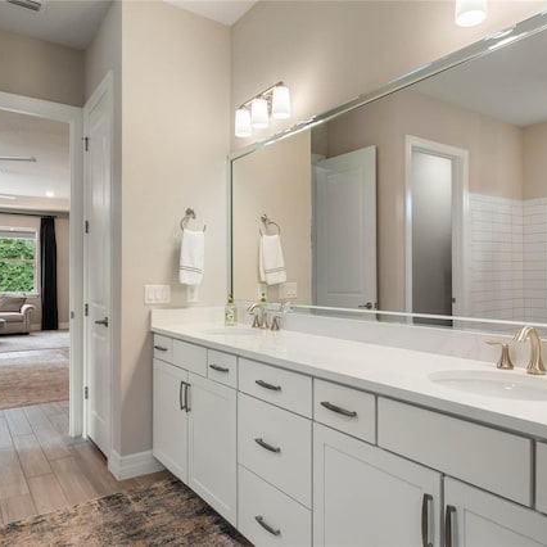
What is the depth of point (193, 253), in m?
2.754
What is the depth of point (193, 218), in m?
2.834
